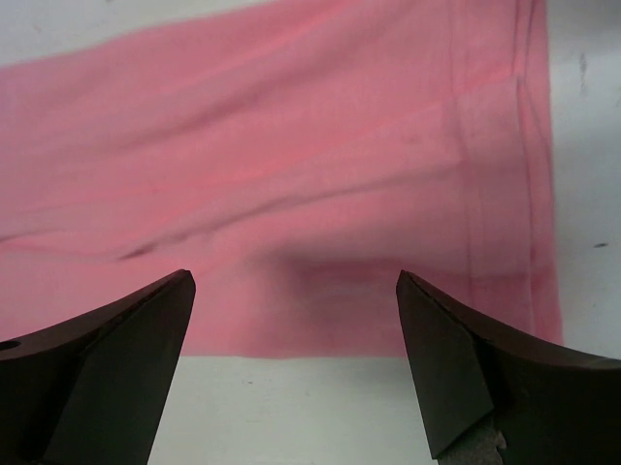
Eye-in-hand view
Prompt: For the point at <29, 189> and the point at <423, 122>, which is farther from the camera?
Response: The point at <29, 189>.

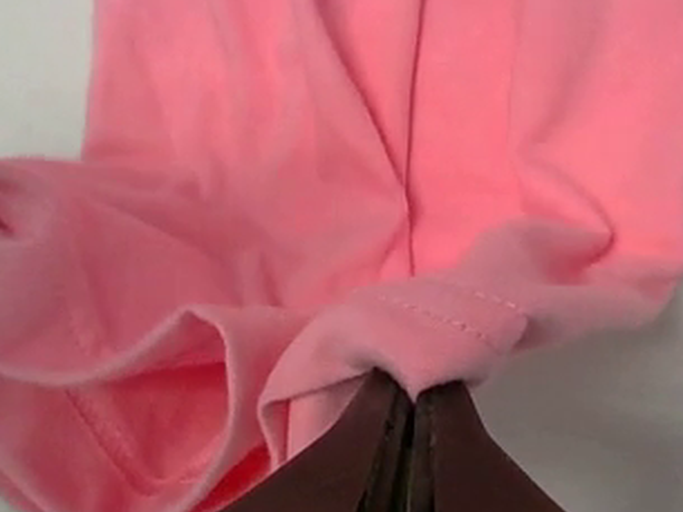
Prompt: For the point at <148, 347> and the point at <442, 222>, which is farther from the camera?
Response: The point at <442, 222>.

